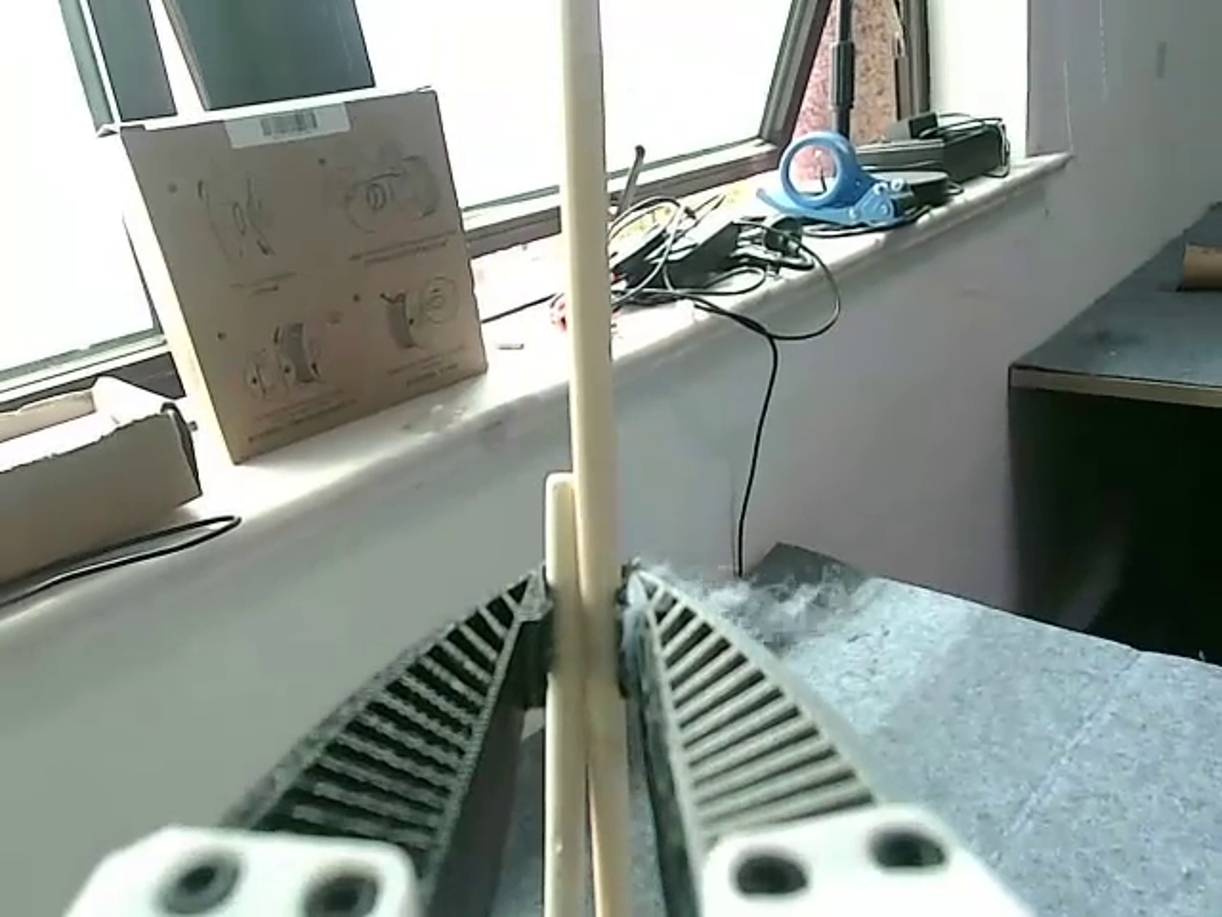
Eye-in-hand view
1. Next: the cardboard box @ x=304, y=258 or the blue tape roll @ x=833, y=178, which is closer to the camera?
cardboard box
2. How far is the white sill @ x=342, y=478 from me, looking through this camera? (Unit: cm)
47.3
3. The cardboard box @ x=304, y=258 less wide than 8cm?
no
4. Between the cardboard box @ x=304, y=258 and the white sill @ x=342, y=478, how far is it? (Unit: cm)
13.4
